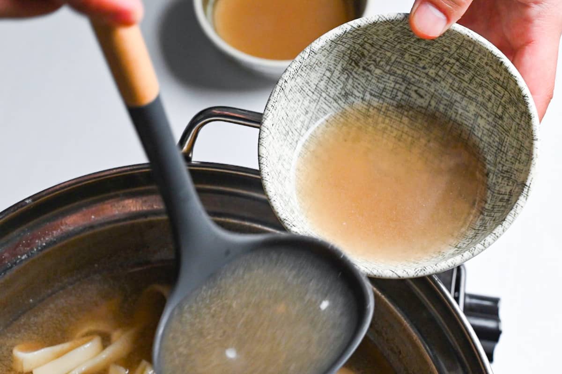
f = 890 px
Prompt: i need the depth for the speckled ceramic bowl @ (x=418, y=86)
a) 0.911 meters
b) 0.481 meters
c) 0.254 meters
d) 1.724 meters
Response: b

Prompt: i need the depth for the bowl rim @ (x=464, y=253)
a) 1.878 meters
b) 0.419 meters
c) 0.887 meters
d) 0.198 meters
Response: b

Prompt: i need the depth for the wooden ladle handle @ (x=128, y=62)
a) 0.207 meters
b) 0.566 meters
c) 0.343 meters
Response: c

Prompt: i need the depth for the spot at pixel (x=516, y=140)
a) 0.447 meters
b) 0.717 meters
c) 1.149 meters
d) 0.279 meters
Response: a

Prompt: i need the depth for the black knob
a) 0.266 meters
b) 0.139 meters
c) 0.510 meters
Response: c

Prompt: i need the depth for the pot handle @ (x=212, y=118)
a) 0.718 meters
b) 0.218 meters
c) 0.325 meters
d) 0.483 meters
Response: d

